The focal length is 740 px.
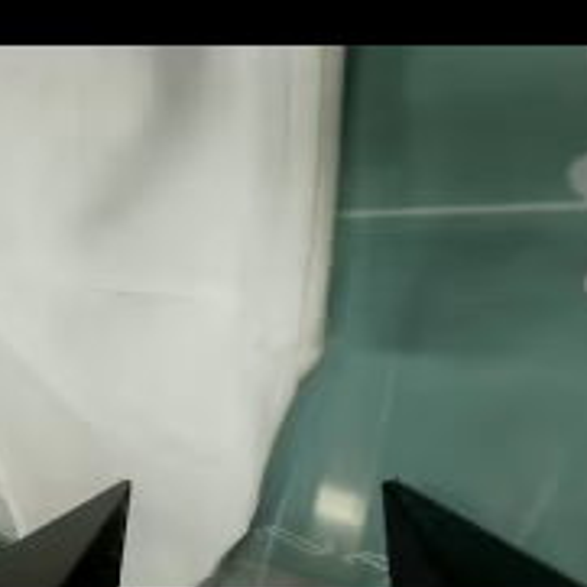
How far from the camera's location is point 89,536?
0.15m

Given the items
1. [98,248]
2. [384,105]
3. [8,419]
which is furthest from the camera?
[8,419]

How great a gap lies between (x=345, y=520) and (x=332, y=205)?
109 millimetres

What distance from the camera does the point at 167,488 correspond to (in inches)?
10.79

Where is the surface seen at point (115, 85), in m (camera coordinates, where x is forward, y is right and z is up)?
(0.183, -0.043, 0.050)

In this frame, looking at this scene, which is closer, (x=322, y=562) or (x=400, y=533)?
(x=400, y=533)

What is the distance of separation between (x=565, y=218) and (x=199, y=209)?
0.289ft

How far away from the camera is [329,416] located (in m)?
0.21

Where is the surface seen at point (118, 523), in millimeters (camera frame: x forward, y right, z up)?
(174, -42, -56)

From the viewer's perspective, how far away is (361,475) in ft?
0.70

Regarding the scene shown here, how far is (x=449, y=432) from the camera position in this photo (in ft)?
0.61

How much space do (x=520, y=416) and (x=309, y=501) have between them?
0.278 feet

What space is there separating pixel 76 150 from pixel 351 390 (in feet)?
0.32

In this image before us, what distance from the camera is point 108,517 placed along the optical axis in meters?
0.16

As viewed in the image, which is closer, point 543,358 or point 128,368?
point 543,358

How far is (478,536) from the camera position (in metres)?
0.15

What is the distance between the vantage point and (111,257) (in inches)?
8.60

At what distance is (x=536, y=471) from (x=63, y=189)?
0.486 ft

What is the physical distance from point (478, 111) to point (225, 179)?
0.06 meters

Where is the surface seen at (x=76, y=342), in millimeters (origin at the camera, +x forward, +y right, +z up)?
(252, -75, -17)

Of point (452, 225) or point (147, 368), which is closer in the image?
point (452, 225)

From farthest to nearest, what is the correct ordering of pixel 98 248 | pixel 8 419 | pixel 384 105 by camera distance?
1. pixel 8 419
2. pixel 98 248
3. pixel 384 105

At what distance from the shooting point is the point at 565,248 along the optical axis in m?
0.15
